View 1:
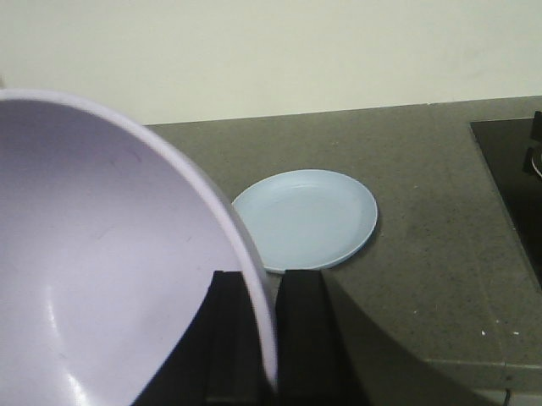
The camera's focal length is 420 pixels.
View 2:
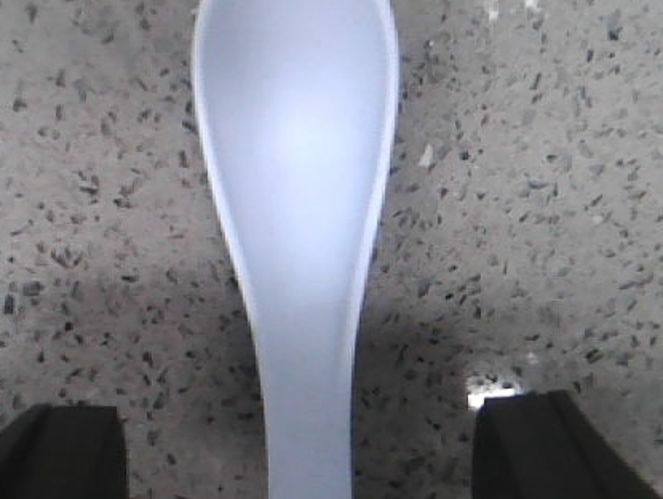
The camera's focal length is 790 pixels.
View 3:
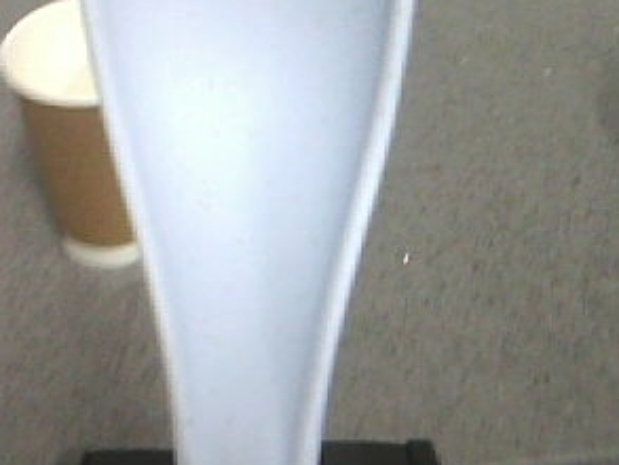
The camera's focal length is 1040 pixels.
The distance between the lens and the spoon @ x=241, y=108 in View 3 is 11.3 cm.
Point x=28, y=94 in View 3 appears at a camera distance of 50.0 cm.
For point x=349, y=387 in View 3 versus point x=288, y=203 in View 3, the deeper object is point x=349, y=387 in View 3.
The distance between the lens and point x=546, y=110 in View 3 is 70.4 cm.
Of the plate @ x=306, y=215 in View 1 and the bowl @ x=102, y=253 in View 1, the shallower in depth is the bowl.
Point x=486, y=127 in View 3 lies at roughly 69.1 cm from the camera.
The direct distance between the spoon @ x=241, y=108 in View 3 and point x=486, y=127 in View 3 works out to 59.4 cm.
